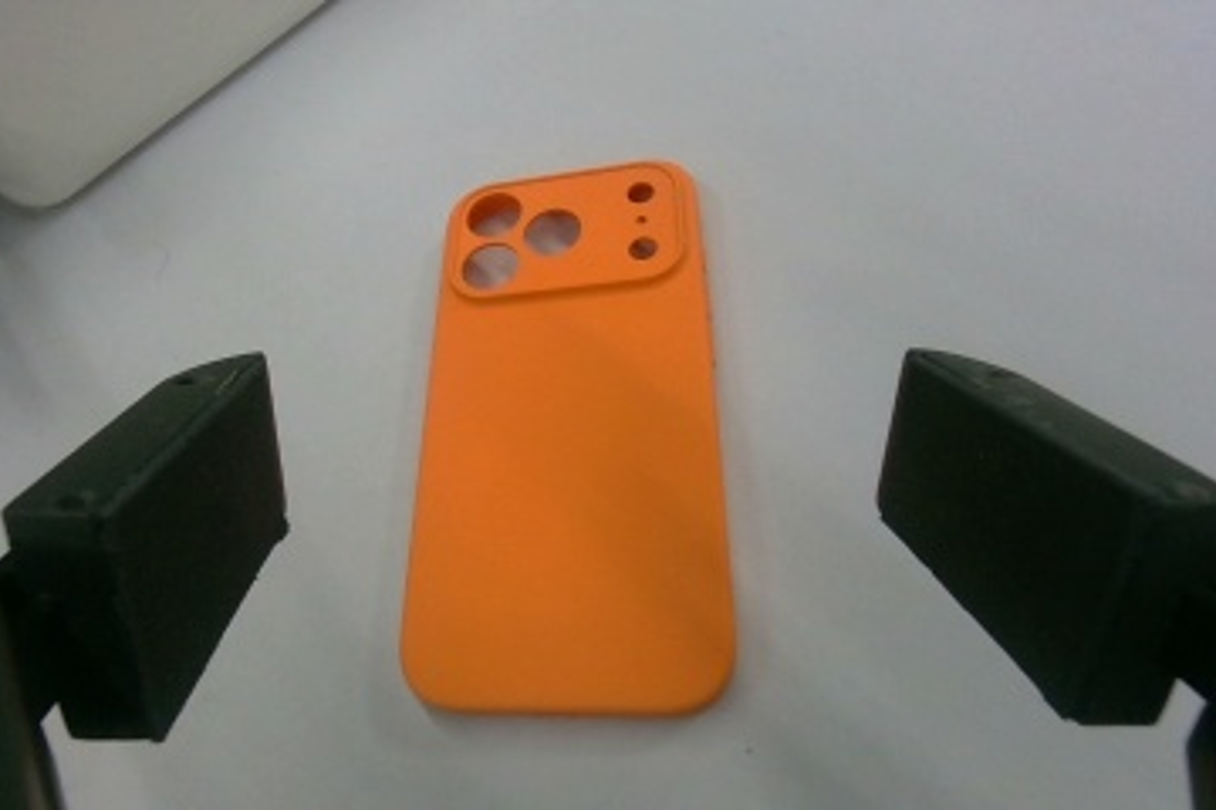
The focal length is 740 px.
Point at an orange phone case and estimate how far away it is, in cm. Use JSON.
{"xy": [569, 619], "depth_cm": 16.0}
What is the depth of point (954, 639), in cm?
15.0
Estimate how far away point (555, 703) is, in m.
0.153
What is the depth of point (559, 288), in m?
0.199
